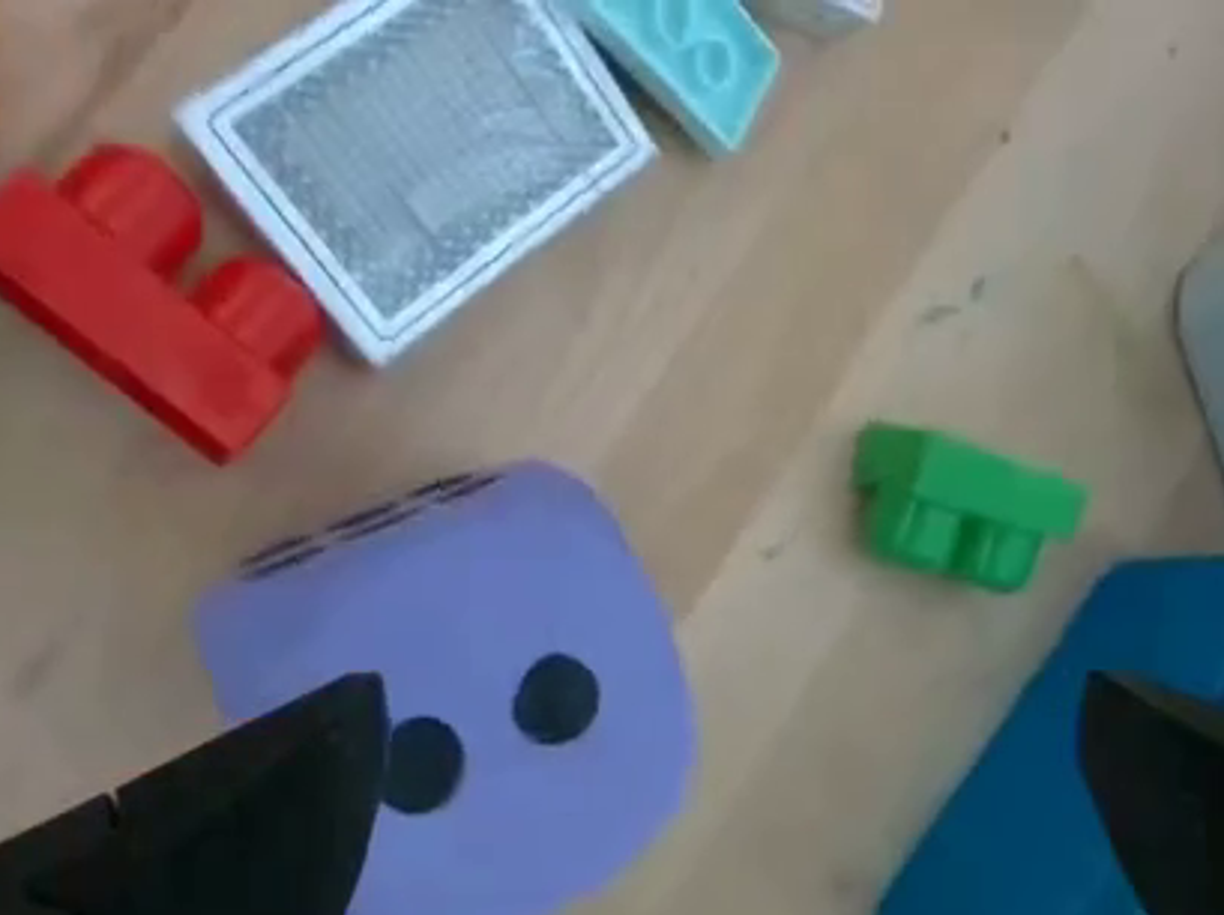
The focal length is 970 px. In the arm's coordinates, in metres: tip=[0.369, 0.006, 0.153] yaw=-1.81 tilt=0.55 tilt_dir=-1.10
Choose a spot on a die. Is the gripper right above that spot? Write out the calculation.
Die: pixel (450, 710)
Spot straight below the gripper: (526, 640)
Gap right in the picture ≈ -0.014 m
Gap up in the picture ≈ -0.012 m
Picture right, in the arm's axes = (cos(yaw), sin(yaw)) = (cos(-1.81), sin(-1.81)) = (-0.237, -0.972)
Picture up, in the arm's axes = (-sin(yaw), cos(yaw)) = (0.972, -0.237)
Move = gap right · picture right + gap up · picture up = -0.014 · (-0.237, -0.972) + (-0.012) · (0.972, -0.237) = (-0.008, 0.016) m
New position = tip + move = (0.369, 0.006) + (-0.008, 0.016) = (0.361, 0.022) m
Length of the move = √((-0.008)² + 0.016²) = 0.018 m
Lined up (within 0.02 m)? 0.018 < 0.02, so yes
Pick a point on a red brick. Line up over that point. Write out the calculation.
Red brick: pixel (151, 282)
Spot straight below the gripper: (526, 640)
Gap right in the picture ≈ -0.062 m
Gap up in the picture ≈ 0.068 m
Picture right, in the arm's axes = (cos(yaw), sin(yaw)) = (cos(-1.81), sin(-1.81)) = (-0.237, -0.972)
Picture up, in the arm's axes = (-sin(yaw), cos(yaw)) = (0.972, -0.237)
Move = gap right · picture right + gap up · picture up = -0.062 · (-0.237, -0.972) + 0.068 · (0.972, -0.237) = (0.081, 0.044) m
New position = tip + move = (0.369, 0.006) + (0.081, 0.044) = (0.450, 0.050) m
Length of the move = √(0.081² + 0.044²) = 0.092 m
Lined up before moving (within 0.02 m)? 0.092 ≥ 0.02, so no
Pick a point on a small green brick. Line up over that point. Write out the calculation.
Small green brick: pixel (965, 500)
Spot straight below the gripper: (526, 640)
Gap right in the picture ≈ 0.144 m
Gap up in the picture ≈ 0.028 m
Picture right, in the arm's axes = (cos(yaw), sin(yaw)) = (cos(-1.81), sin(-1.81)) = (-0.237, -0.972)
Picture up, in the arm's axes = (-sin(yaw), cos(yaw)) = (0.972, -0.237)
Move = gap right · picture right + gap up · picture up = 0.144 · (-0.237, -0.972) + 0.028 · (0.972, -0.237) = (-0.007, -0.147) m
New position = tip + move = (0.369, 0.006) + (-0.007, -0.147) = (0.362, -0.141) m
Length of the move = √((-0.007)² + (-0.147)²) = 0.147 m
Lined up before moving (within 0.02 m)? 0.147 ≥ 0.02, so no
